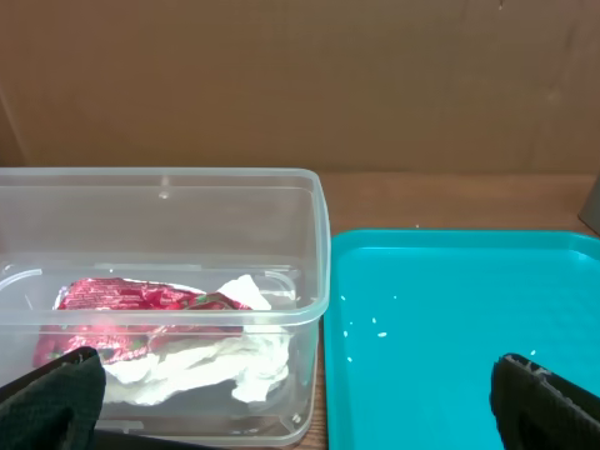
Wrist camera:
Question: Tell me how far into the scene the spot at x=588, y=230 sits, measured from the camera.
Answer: 46.5 cm

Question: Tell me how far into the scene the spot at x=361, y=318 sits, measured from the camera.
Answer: 33.6 cm

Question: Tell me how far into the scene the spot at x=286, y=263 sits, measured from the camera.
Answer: 39.4 cm

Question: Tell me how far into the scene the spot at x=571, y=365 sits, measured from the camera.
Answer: 29.4 cm

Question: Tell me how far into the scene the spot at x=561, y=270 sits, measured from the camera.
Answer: 39.2 cm

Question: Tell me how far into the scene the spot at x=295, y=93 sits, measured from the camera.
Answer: 56.5 cm

